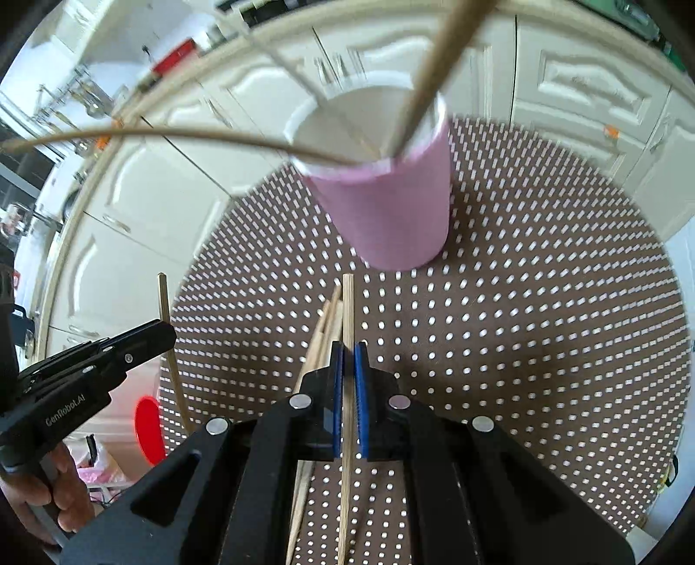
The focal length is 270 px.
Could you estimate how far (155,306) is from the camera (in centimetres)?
94.2

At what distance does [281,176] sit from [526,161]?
0.246 m

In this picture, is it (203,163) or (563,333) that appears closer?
(563,333)

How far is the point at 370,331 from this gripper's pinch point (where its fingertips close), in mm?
58

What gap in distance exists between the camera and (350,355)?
0.389ft

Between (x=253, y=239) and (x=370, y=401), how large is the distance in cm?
21.3

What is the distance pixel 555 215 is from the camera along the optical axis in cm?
16.2

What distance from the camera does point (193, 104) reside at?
61.4cm

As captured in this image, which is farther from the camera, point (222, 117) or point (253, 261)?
point (222, 117)

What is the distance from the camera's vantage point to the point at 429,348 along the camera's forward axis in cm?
16.8

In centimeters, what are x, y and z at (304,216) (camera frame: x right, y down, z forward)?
(-3.8, -6.1, 23.7)

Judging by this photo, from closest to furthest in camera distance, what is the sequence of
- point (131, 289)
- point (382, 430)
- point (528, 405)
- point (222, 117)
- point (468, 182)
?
1. point (382, 430)
2. point (528, 405)
3. point (468, 182)
4. point (222, 117)
5. point (131, 289)

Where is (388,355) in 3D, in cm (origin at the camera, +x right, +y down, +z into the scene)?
(2.8, 4.9, 17.6)

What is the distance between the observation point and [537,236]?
163 mm

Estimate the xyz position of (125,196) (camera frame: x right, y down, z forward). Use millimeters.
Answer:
(-830, -326, 712)

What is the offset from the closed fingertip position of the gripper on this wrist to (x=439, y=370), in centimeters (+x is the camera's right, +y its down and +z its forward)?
(5.9, 2.1, 3.2)

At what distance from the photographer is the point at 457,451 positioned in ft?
0.200

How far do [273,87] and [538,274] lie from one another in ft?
2.353

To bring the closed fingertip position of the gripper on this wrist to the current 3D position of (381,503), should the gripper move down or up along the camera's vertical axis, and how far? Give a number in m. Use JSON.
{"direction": "down", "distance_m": 0.118}

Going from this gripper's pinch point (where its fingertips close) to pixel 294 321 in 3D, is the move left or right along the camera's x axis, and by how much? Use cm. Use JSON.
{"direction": "left", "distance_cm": 4.2}

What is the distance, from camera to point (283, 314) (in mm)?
214

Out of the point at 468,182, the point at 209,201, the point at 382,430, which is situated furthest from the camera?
the point at 209,201

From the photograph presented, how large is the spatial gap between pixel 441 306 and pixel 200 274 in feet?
0.803

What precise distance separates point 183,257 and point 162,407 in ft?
3.293

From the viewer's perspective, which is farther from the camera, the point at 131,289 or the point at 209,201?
the point at 209,201

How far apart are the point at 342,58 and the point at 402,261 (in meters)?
0.540

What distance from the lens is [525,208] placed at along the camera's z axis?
172 millimetres
